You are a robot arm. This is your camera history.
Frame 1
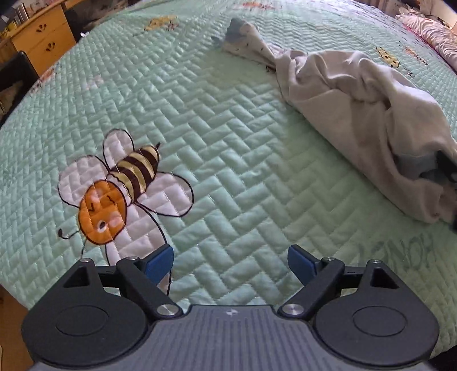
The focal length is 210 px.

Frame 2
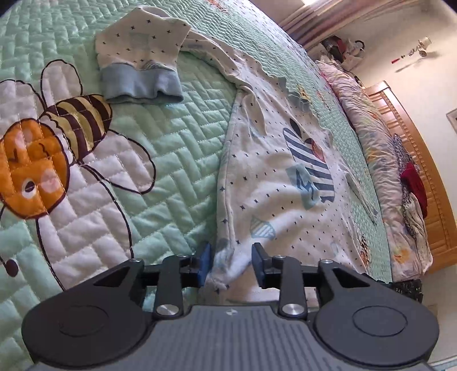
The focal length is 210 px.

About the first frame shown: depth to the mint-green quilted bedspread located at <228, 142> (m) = 0.207
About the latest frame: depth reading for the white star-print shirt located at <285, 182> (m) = 0.256
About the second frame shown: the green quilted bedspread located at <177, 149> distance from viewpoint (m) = 0.168
